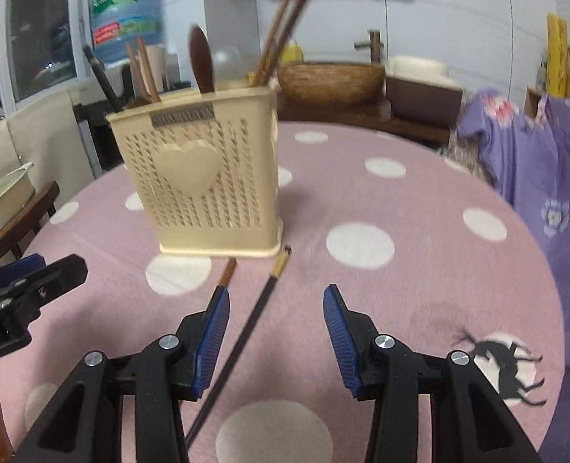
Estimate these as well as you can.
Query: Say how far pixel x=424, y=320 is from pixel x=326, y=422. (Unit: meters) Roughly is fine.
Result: 0.11
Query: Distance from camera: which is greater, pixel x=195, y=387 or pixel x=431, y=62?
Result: pixel x=431, y=62
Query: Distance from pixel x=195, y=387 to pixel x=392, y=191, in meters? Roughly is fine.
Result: 0.34
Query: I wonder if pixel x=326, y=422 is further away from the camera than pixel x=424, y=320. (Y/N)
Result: N
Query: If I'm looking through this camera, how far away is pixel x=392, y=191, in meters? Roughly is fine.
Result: 0.34
